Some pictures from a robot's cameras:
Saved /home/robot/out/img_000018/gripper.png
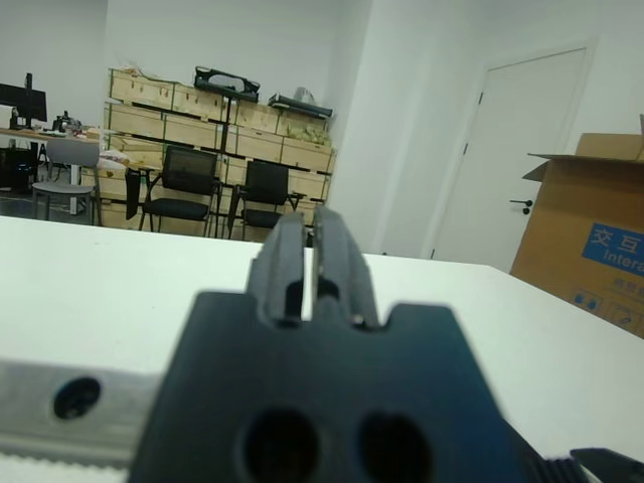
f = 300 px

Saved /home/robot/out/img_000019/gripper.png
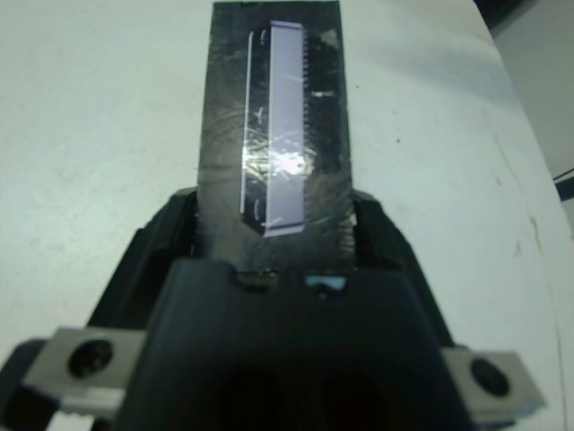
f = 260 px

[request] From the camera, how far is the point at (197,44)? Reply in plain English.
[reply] Estimated at 16 cm.
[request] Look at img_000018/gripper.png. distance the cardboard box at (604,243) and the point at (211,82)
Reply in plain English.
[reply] Around 319 cm, point to point.
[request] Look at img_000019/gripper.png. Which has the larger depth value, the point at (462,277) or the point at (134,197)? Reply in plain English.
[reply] The farther one is the point at (462,277).
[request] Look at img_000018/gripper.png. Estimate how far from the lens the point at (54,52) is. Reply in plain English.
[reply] Estimated at 313 cm.
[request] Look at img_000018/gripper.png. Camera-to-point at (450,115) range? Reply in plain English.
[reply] The camera is 317 cm from the point at (450,115).
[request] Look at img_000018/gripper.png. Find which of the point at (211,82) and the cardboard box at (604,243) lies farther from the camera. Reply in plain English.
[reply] The point at (211,82) is more distant.
